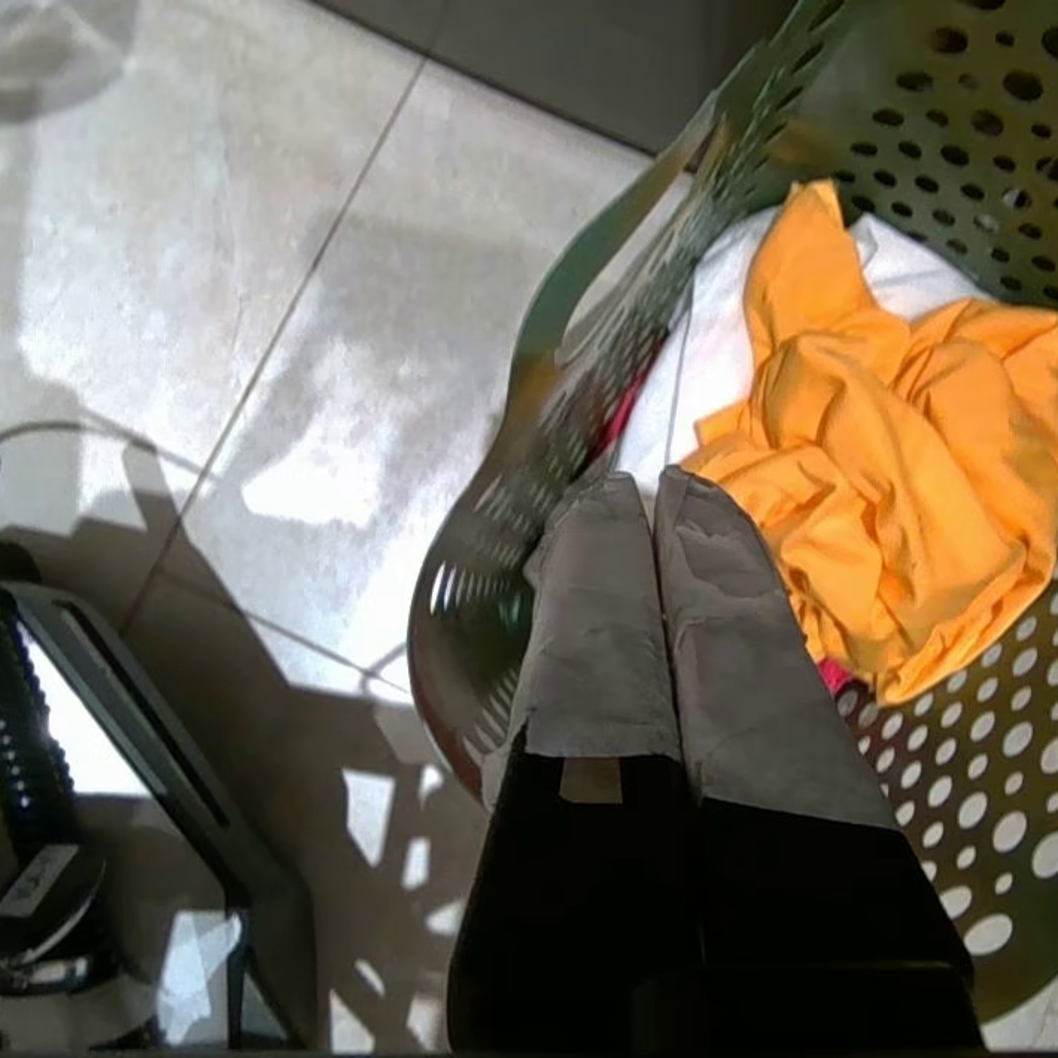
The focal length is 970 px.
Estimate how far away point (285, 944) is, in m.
0.48
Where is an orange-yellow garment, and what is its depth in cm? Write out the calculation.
Location: (894, 449)
Edges: (753, 382), (1056, 555)
Size in pixels = √((1056 - 753)² + (555 - 382)²) = 349 px
Real size ≈ 17.5 cm
Distance from the camera = focal length × real size / size in pixels = 970 × 17.5 / 349 = 48.6 cm
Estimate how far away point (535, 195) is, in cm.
64.0
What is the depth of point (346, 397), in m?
0.63
